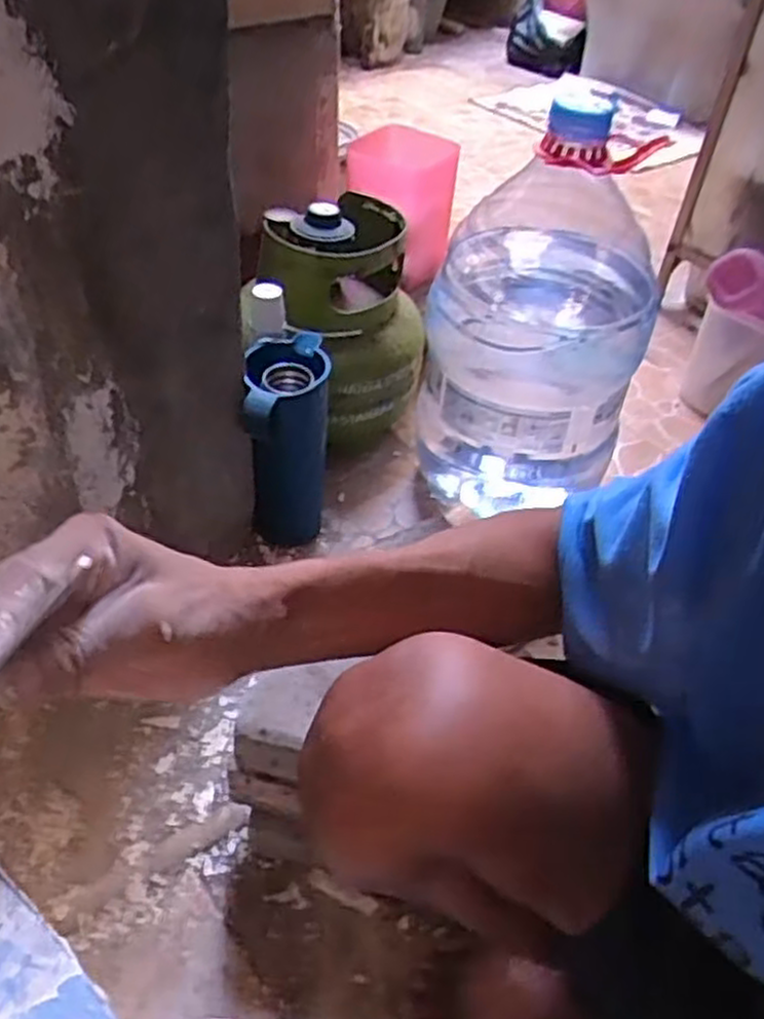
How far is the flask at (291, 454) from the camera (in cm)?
89.9
